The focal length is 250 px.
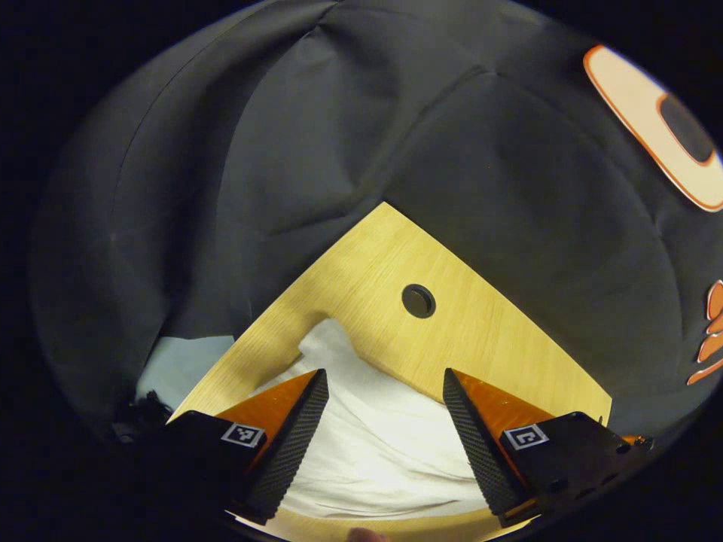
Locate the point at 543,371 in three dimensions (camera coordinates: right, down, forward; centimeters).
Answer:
(35.1, 22.6, 33.3)

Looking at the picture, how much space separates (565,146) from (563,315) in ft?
1.119

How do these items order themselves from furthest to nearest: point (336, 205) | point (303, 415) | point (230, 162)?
1. point (336, 205)
2. point (230, 162)
3. point (303, 415)

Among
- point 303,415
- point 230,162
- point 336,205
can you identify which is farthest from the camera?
point 336,205

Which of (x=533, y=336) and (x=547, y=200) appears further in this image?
(x=533, y=336)

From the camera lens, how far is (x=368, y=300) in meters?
0.302

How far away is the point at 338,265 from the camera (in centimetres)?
31.8

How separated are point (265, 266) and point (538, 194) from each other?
44.9 centimetres

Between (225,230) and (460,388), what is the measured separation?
1.347ft

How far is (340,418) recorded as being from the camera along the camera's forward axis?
0.650 feet

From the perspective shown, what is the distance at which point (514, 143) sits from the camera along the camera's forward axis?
0.678 ft

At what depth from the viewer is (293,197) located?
0.327 metres

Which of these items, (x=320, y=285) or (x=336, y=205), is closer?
(x=320, y=285)

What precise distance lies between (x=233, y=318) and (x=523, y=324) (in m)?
0.686

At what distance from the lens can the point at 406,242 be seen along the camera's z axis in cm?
38.6

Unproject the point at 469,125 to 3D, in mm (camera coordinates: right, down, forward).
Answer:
(126, -206, 223)

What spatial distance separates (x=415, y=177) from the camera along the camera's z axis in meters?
0.331

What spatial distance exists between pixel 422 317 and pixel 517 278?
0.194 metres

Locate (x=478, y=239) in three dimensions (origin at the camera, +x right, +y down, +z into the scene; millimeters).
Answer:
(186, -59, 350)

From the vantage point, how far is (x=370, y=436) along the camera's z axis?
0.637ft

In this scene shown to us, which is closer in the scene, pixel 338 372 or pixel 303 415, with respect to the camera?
pixel 303 415

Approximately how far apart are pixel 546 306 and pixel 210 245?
63.9 centimetres

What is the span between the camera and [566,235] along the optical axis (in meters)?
0.237
